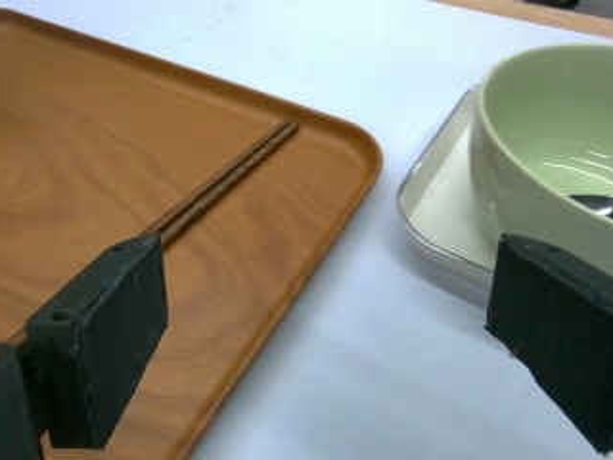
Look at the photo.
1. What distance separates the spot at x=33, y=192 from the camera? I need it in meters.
About 0.217 m from the camera.
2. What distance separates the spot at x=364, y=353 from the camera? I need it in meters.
About 0.167 m from the camera.
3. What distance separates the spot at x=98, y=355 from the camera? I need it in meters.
About 0.067 m from the camera.
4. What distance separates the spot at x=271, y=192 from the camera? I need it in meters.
About 0.219 m from the camera.
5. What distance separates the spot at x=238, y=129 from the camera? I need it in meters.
About 0.253 m from the camera.
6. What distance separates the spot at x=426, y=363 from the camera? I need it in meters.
About 0.165 m from the camera.
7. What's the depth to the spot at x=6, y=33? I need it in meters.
I'd say 0.334 m.
